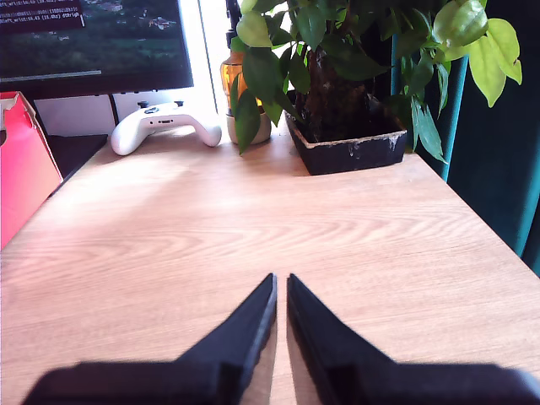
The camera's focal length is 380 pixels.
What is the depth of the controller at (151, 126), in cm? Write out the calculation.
True span ≈ 14.7 cm
Edge pixels: (113, 130), (218, 120)
Span in the image = √((218 - 113)² + (130 - 120)²) = 105 px
Distance from the camera = focal length · true span / span in the image = 380 · 14.7 / 105 = 53.2 cm
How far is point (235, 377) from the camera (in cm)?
6.8
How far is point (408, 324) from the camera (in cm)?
26.3
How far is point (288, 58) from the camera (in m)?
0.430
